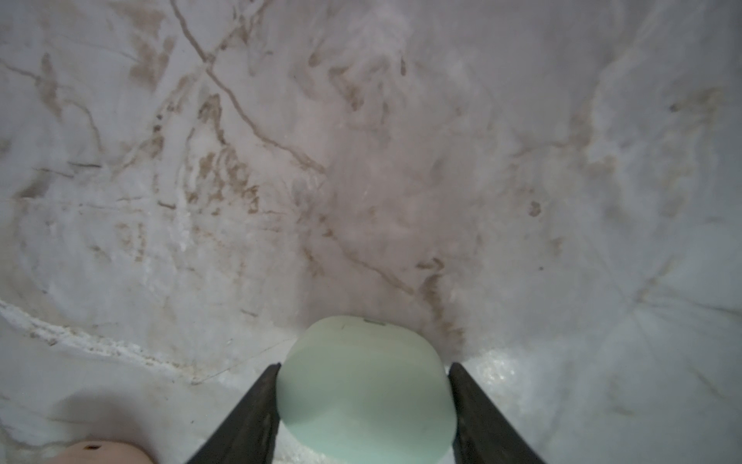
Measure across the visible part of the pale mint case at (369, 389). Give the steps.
True size ≈ 5.4 cm
Endpoints: (277, 389), (450, 389)
Apparent size = 450 − 277 = 173 px
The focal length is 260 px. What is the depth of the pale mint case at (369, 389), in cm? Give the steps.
Distance = focal length × true size ÷ apparent size = 260 × 5.4 ÷ 173 = 8.1 cm
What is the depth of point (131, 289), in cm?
11.9
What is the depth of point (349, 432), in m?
0.08
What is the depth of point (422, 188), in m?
0.09
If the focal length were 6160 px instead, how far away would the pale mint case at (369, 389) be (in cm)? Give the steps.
Distance = focal length × true size ÷ apparent size = 6160 × 5.4 ÷ 173 = 192.3 cm
